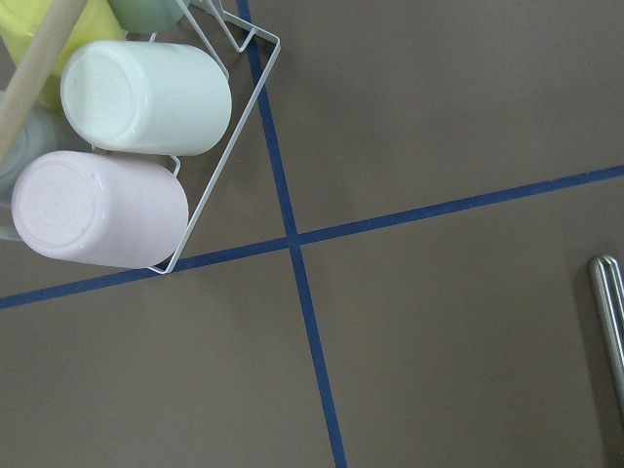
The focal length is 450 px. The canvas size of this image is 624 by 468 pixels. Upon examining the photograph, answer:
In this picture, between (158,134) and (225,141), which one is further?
(225,141)

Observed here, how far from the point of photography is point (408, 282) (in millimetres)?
397

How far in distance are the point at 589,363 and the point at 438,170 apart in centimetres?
21.5

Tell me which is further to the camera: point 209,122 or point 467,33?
point 467,33

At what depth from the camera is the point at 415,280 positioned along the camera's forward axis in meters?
0.397

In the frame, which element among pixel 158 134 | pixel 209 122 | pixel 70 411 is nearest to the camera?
pixel 158 134

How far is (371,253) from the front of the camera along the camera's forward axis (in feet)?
1.305

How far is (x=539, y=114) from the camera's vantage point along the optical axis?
404 millimetres

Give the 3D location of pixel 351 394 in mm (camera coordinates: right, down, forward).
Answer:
(34, 137, 393)

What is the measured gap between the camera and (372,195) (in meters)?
0.400

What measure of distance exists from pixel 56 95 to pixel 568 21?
42.4cm

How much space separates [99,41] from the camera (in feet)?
0.791

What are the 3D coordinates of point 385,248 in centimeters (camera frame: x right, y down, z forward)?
(6.4, 1.0, 39.8)

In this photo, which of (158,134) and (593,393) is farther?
(593,393)

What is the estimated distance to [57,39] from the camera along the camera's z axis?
23.4 centimetres

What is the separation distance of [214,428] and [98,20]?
32.0 cm

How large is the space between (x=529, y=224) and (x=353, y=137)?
0.569ft

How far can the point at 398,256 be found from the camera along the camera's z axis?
0.398m

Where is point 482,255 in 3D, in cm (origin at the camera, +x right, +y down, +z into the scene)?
(14.9, 1.7, 39.9)

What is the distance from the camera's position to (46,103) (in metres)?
0.279

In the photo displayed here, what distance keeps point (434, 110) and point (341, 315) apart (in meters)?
0.199

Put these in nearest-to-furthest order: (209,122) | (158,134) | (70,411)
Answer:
(158,134) < (209,122) < (70,411)

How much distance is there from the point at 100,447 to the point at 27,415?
69mm
